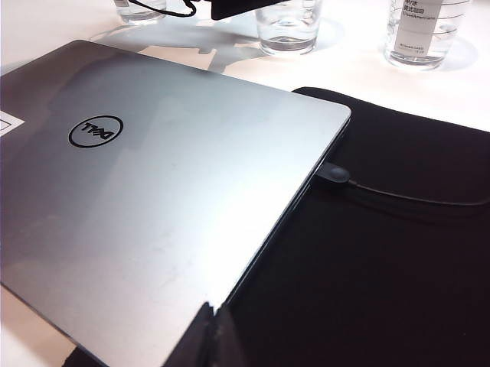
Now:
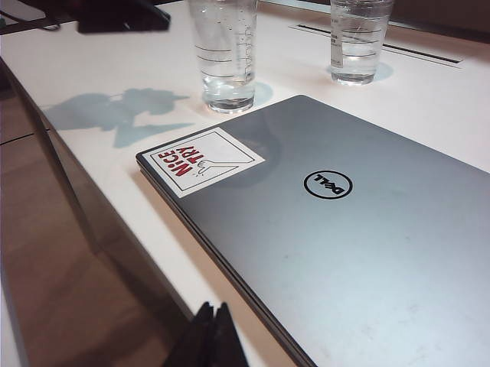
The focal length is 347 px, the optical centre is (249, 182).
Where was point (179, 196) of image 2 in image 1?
out of view
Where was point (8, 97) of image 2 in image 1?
out of view
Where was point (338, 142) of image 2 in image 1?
[113, 84]
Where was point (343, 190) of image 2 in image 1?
[112, 133]
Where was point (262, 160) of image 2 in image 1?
[21, 122]
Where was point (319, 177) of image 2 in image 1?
[88, 125]
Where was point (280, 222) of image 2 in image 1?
[35, 187]
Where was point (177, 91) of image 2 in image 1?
out of view
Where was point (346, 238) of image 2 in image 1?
[110, 182]
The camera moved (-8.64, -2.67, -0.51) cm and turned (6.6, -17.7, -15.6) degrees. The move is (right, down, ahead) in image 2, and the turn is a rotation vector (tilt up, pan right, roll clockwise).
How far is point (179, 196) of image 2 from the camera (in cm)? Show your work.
Match in image 1: out of view, so can't triangulate
Depth by eye ~ 29.3 cm
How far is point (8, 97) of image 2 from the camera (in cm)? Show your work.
Match in image 1: out of view, so can't triangulate
Depth by eye ~ 257.3 cm
